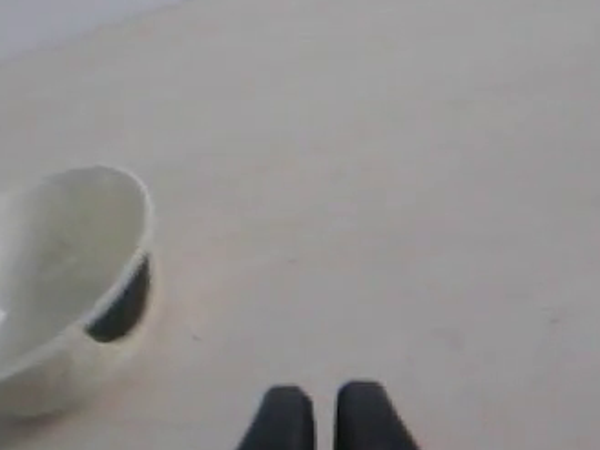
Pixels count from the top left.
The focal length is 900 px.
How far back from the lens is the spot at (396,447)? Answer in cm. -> Approximately 9.7 centimetres.
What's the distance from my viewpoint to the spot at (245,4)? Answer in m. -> Estimated at 0.645 metres.
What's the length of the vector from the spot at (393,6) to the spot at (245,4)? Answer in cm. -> They're about 12.6 centimetres apart.
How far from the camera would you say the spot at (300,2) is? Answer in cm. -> Approximately 61.9 centimetres.
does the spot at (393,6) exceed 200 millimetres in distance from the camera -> yes
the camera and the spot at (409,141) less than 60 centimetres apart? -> yes
